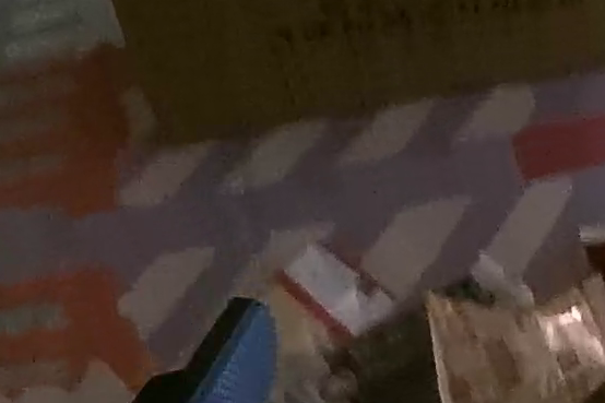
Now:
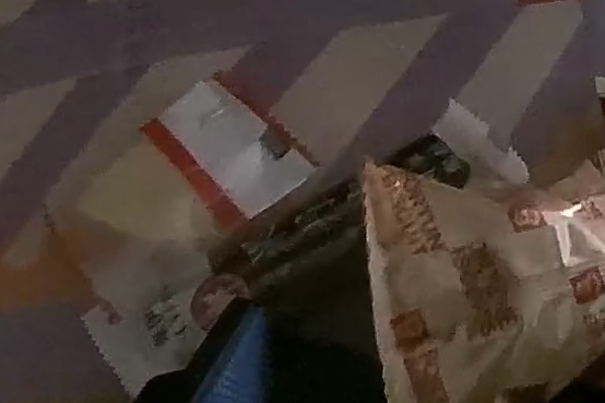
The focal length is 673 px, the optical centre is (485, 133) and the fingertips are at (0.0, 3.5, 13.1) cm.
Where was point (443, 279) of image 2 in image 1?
[478, 359]
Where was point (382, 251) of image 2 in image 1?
[440, 344]
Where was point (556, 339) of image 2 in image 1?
[549, 392]
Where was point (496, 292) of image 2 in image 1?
[510, 366]
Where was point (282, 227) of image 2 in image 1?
[376, 339]
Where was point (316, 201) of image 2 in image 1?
[396, 322]
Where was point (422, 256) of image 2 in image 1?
[464, 346]
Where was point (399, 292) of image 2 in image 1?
[451, 368]
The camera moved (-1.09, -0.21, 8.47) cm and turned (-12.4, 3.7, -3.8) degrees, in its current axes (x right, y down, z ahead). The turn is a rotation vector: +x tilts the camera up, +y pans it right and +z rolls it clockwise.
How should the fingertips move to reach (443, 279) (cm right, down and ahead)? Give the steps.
Match in image 1: (478, 359)
Lens distortion: too large to triangulate
Estimated depth: about 12.0 cm
Right of the camera = (x - centre x) * depth / focal length = (443 - 485) * 12.0 / 673 = -0.7 cm
Down from the camera = (y - centre y) * depth / focal length = (279 - 133) * 12.0 / 673 = 2.6 cm
Offset = (right, down, depth) - fingertips = (-0.7, 2.6, 12.0) - (0.0, 3.5, 13.1) = (-0.7, -0.9, -1.1) cm
If I closed now, would that point be between the fingertips? maybe
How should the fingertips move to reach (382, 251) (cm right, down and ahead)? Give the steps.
Match in image 1: (440, 344)
Lens distortion: too large to triangulate
Estimated depth: about 12.1 cm
Right of the camera = (x - centre x) * depth / focal length = (382 - 485) * 12.1 / 673 = -1.9 cm
Down from the camera = (y - centre y) * depth / focal length = (251 - 133) * 12.1 / 673 = 2.1 cm
Offset = (right, down, depth) - fingertips = (-1.9, 2.1, 12.1) - (0.0, 3.5, 13.1) = (-1.9, -1.4, -1.0) cm
If I closed now, would that point be between the fingertips? maybe
